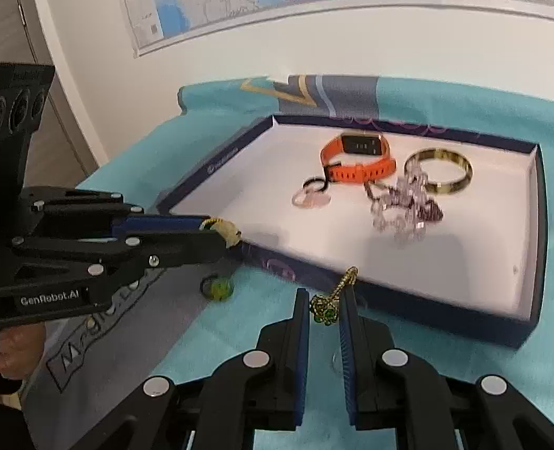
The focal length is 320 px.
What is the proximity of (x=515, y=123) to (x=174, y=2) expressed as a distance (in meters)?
0.609

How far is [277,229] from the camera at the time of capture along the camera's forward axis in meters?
0.259

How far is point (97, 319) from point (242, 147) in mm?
232

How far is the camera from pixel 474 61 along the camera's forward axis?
10.63 inches

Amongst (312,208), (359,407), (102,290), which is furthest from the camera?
(312,208)

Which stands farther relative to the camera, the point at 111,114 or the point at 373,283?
the point at 111,114

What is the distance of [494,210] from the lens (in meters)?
0.205

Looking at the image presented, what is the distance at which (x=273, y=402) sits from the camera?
0.070 meters

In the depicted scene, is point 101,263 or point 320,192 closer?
point 101,263

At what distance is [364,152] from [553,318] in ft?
0.748

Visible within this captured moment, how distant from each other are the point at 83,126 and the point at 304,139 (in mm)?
1303

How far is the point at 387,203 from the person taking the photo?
24.2 centimetres

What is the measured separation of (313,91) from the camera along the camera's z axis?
1.379 ft

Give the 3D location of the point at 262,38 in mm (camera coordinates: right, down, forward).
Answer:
(-31, -286, 436)

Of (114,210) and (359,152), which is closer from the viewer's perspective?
(114,210)

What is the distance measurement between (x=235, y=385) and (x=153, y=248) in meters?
0.096

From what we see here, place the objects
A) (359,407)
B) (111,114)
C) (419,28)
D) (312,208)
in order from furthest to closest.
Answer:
1. (111,114)
2. (419,28)
3. (312,208)
4. (359,407)

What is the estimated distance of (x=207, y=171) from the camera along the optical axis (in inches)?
12.58

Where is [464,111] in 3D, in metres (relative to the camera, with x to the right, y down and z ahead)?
(0.205, -0.127, 0.297)

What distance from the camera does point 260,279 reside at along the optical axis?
0.742 ft

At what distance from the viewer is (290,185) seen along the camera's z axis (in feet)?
0.987

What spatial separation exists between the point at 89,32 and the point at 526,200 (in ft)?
3.867

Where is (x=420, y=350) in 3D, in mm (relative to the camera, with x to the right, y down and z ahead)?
(76, 69, 153)
